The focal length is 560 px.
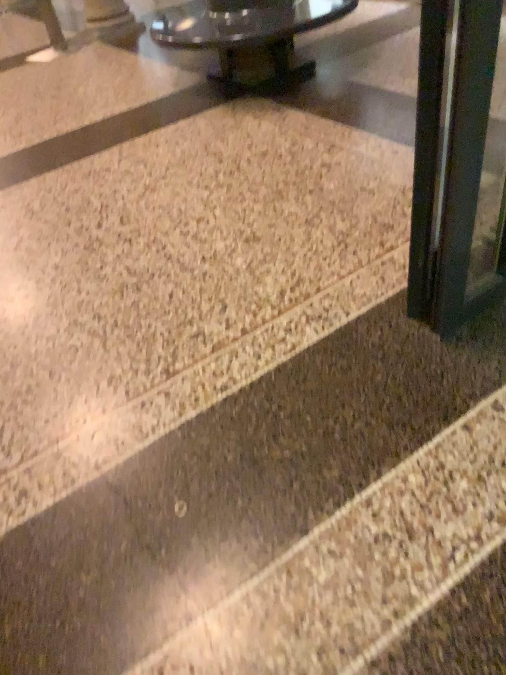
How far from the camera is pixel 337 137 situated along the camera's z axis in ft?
10.0

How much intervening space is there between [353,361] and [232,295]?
0.57 m

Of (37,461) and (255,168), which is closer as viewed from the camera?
(37,461)

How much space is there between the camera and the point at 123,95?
4172 millimetres

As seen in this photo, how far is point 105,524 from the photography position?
143 cm

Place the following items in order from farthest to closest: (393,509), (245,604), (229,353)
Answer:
(229,353)
(393,509)
(245,604)

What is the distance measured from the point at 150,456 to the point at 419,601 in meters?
0.79

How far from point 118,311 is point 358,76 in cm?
266

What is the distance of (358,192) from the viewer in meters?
2.54

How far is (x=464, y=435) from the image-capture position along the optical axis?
4.83 feet

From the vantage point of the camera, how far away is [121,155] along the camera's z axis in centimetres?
329

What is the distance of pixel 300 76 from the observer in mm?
4008

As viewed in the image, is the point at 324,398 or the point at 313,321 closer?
the point at 324,398

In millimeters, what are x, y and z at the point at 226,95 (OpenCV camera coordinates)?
(-173, -1616, 3828)

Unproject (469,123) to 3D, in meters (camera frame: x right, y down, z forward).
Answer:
(0.51, -0.49, 1.31)

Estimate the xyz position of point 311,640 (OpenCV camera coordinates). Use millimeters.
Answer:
(122, 641, 1152)

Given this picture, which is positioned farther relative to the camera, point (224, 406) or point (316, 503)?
point (224, 406)

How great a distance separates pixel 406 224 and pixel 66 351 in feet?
4.72

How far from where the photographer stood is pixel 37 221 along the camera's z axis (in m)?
2.81

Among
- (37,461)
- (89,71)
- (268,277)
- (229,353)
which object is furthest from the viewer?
(89,71)

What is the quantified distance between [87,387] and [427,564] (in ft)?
3.80

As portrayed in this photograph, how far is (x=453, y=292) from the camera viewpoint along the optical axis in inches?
64.6

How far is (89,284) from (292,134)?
156 centimetres
